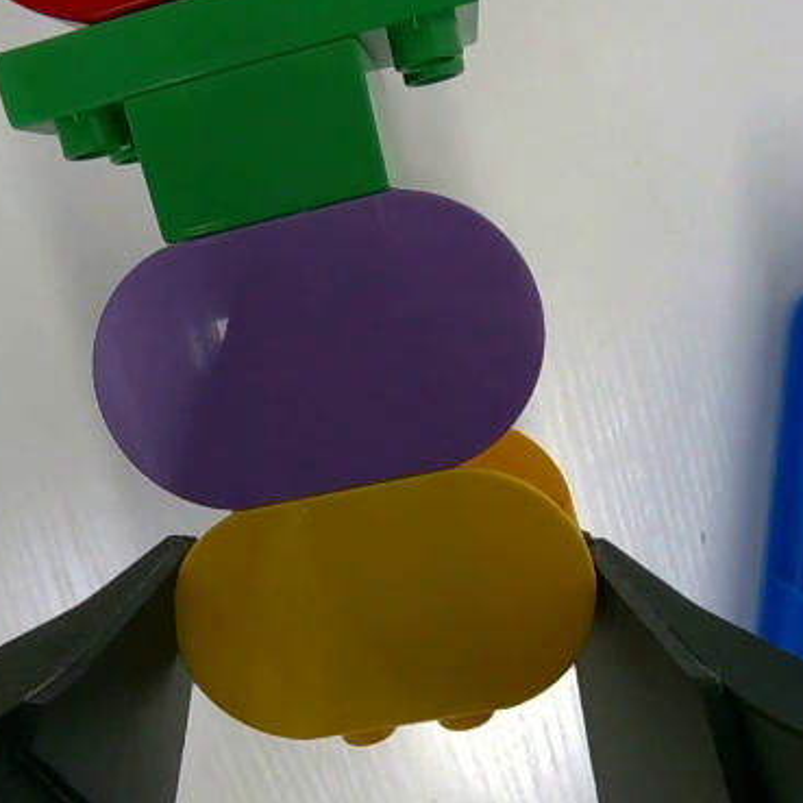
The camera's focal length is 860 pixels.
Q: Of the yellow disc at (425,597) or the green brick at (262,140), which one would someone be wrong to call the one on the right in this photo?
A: the green brick
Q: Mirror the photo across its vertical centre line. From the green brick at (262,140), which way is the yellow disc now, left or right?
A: left
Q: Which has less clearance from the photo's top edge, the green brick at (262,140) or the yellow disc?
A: the green brick
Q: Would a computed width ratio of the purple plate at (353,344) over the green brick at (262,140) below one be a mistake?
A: yes
